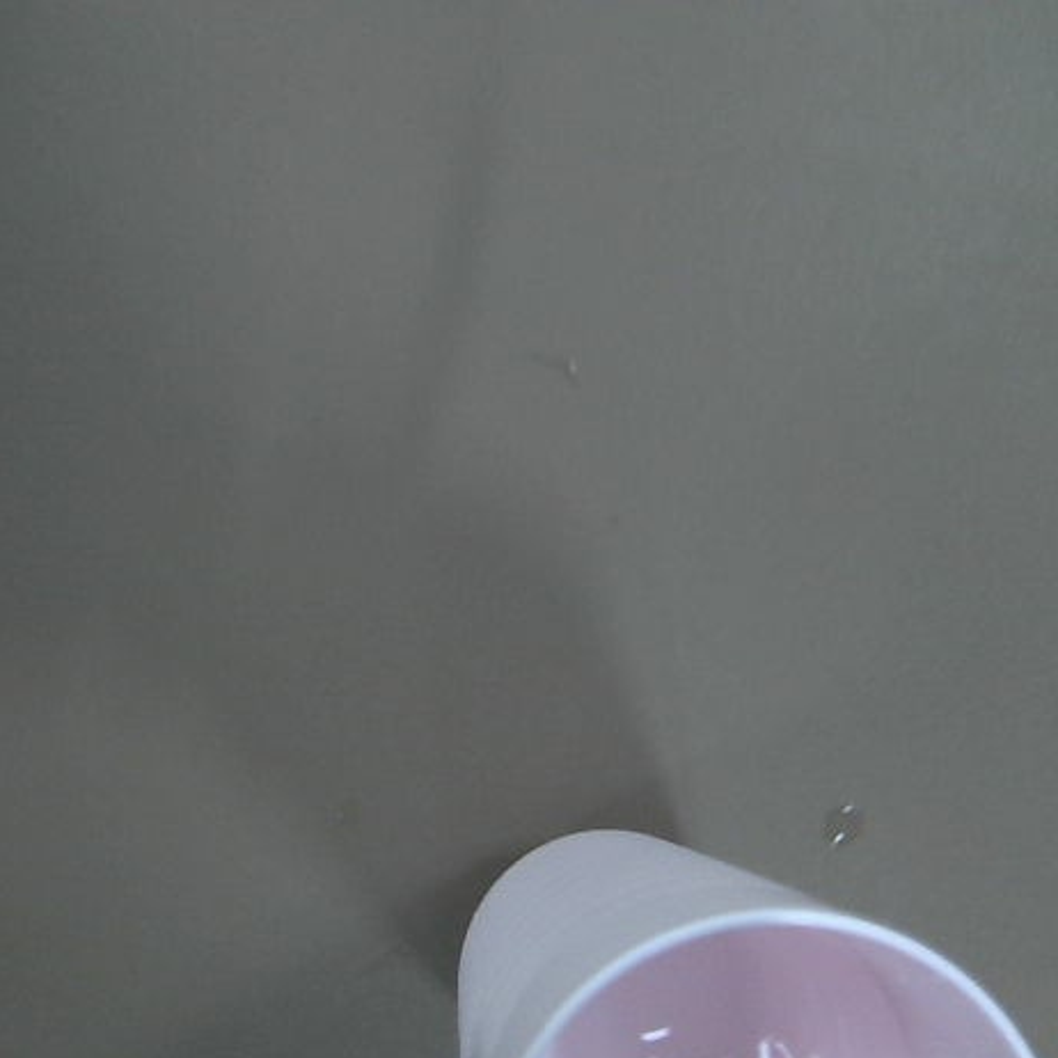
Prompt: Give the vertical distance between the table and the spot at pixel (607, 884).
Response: Its height is 2.3 centimetres.

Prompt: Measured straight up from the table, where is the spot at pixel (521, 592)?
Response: It's 0.0 centimetres up.

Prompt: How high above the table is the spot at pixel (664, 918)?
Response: It's 3.8 centimetres up.

